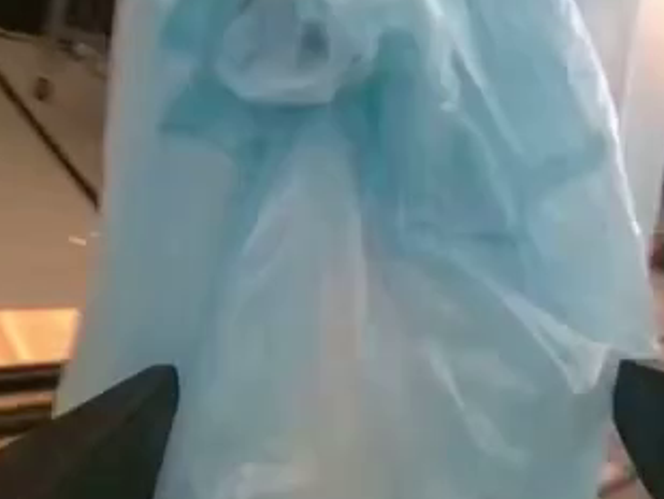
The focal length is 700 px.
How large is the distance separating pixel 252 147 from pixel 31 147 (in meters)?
3.339

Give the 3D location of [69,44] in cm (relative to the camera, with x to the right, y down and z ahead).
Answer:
(-150.2, -117.4, 398.9)

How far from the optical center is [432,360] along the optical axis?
0.107 metres

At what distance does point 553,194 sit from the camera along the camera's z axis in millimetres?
113

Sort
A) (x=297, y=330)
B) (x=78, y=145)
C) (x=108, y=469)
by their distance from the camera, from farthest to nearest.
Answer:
(x=78, y=145), (x=297, y=330), (x=108, y=469)

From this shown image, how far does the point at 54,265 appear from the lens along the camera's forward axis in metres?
2.362

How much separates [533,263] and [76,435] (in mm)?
72

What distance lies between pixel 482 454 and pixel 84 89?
4.332 m

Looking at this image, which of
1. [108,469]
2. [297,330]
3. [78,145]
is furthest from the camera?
[78,145]

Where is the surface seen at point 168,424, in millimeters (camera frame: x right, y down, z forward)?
(-24, 26, 102)

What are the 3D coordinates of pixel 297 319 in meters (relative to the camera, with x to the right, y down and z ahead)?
(-0.005, 0.011, 0.104)

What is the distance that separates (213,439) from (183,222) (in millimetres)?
35

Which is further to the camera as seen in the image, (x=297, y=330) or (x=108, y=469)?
(x=297, y=330)

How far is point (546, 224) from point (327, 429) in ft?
0.157

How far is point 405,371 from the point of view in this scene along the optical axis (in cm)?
10.6

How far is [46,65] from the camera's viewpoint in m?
3.908

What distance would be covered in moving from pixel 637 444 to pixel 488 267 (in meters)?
0.033

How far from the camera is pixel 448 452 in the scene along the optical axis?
106 millimetres

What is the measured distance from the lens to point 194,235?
0.111m

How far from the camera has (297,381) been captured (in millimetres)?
103

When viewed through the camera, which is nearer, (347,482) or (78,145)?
(347,482)

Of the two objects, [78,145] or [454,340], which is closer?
[454,340]

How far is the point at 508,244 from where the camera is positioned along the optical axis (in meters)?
0.111
